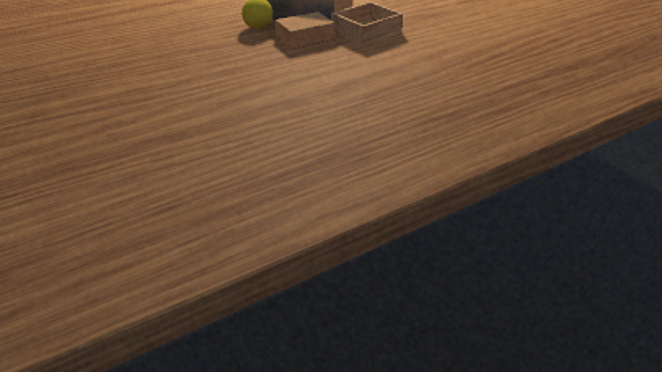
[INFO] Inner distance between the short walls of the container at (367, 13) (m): 0.063
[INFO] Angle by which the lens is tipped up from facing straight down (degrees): 55
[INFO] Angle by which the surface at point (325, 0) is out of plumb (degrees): 0
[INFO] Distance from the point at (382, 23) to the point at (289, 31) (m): 0.117
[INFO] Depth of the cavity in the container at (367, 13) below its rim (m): 0.023
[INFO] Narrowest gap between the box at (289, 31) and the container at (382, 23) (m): 0.008
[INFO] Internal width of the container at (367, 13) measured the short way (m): 0.054
